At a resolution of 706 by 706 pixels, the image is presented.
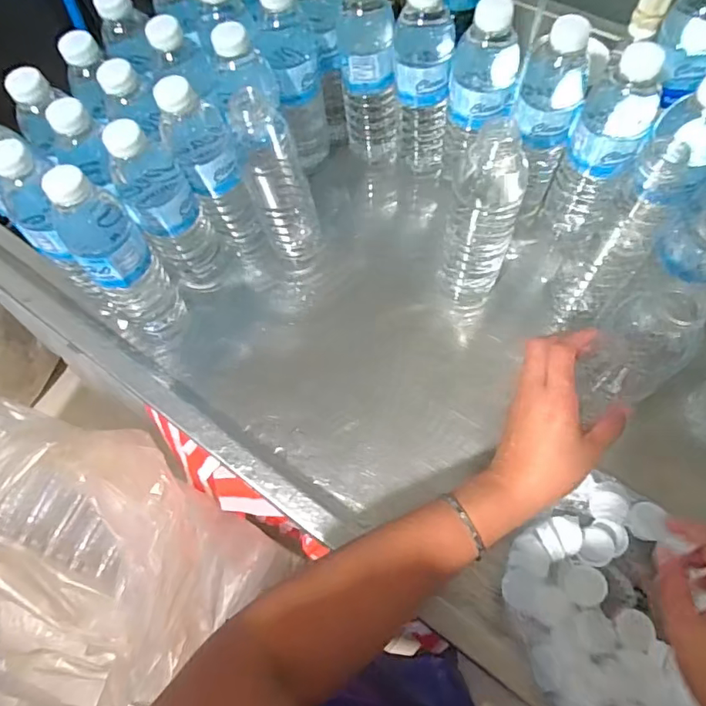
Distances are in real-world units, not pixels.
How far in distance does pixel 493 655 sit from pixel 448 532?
0.454 ft

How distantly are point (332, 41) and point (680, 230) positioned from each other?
39.5cm

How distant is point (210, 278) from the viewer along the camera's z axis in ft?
1.990

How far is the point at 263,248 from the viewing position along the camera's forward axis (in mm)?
617

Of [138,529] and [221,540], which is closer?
[138,529]

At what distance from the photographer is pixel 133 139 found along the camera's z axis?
430mm

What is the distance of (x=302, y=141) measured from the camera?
597 mm

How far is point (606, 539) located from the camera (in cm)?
44.2

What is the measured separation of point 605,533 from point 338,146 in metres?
0.529

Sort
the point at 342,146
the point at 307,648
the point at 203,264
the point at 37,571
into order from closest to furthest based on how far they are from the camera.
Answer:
the point at 307,648 < the point at 203,264 < the point at 342,146 < the point at 37,571

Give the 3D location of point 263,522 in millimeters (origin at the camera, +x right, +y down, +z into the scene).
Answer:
(-165, 312, 960)

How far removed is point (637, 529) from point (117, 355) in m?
0.575

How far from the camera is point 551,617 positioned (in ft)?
1.365

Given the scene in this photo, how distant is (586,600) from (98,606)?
88.9 cm

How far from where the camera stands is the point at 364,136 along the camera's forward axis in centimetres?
63.2

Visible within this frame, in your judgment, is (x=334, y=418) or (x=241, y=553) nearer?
(x=334, y=418)

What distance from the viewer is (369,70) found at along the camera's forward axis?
539mm

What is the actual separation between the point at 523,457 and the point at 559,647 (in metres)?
0.154

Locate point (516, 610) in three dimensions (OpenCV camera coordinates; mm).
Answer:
(133, 209, 424)

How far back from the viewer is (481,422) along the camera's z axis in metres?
0.530

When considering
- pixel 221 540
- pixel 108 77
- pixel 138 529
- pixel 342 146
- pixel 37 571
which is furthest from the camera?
pixel 37 571

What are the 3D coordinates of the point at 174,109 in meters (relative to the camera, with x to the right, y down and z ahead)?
(-0.152, -0.207, 0.444)

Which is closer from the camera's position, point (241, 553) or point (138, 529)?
point (138, 529)
